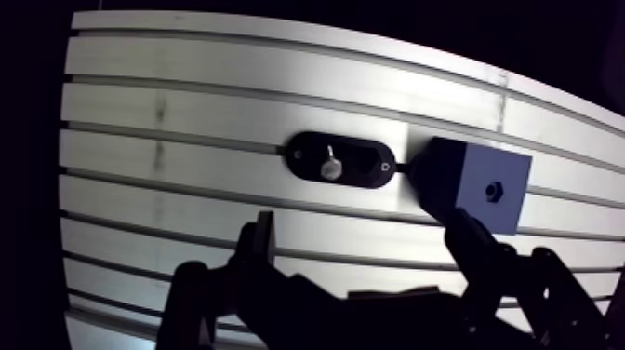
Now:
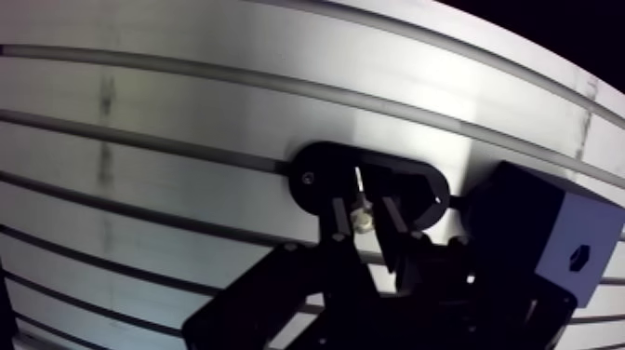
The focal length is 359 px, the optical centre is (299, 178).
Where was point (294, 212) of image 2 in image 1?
[291, 180]
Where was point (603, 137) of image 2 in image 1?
[519, 114]
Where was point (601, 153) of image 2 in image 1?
[520, 126]
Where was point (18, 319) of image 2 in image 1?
[70, 295]
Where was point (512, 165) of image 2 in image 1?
[442, 138]
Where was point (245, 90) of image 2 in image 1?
[255, 101]
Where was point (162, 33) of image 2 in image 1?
[198, 66]
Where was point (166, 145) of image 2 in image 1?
[203, 141]
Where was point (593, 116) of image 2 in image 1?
[508, 99]
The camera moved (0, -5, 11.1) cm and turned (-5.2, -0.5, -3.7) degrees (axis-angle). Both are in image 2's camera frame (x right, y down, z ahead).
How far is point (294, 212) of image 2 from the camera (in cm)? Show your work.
Same point in image 1: (291, 180)
Lens distortion: small
With the camera's turn undone = (291, 180) rotated by (5.2, 0.5, 3.7) degrees = (295, 147)
Disparity in y = 147 - 212 = -65 px
Pixels from centre = 147 - 178 = -31 px
Depth = (focal length * move down - pixels from centre * move ahead) / disparity = (359 * (-5) - (-31) * 11.1) / (-65) = (-1795 - (-344.1)) / (-65) = -1450.9 / (-65) = 22.3 cm
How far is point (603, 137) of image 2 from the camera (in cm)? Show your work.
Same point in image 1: (519, 114)
Lens distortion: too large to triangulate
Estimated depth ~ 21.4 cm
